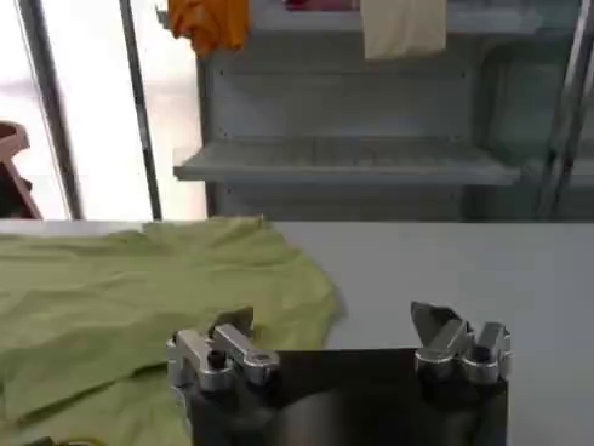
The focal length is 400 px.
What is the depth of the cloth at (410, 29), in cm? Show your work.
True size ≈ 18.8 cm
Endpoints: (364, 29), (445, 29)
Size in the image = 445 − 364 = 81 px
Distance from the camera = focal length × true size / size in the image = 400 × 18.8 / 81 = 92.8 cm
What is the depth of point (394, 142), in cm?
131.1
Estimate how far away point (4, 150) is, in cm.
136.7
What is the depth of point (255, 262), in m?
0.416
